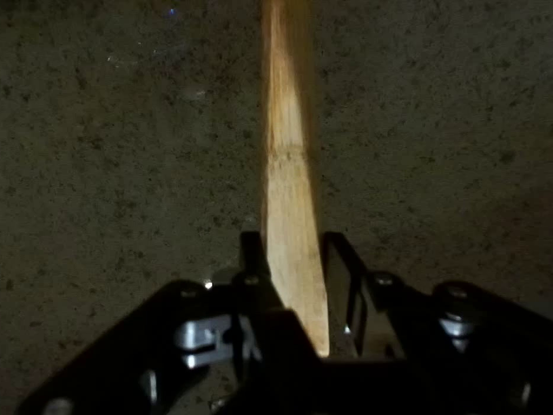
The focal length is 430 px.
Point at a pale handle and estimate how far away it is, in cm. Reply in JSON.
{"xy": [290, 194], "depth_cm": 16.8}
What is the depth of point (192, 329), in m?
0.115
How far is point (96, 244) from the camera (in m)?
0.476
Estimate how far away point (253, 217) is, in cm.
48.6
